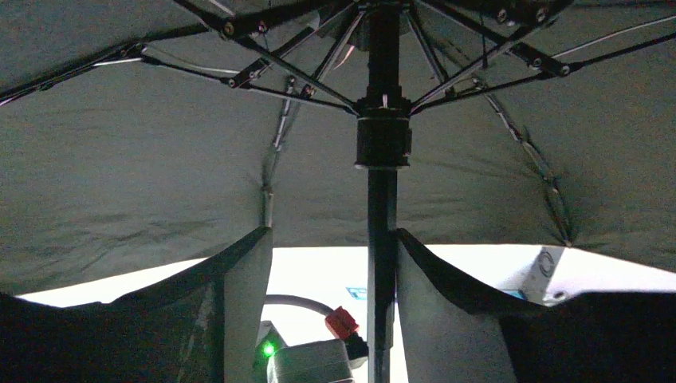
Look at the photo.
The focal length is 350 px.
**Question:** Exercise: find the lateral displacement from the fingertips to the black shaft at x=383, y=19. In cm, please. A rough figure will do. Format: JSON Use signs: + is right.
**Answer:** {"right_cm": 2}

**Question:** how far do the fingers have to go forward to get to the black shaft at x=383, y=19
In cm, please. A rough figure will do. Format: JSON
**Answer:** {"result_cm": 6}

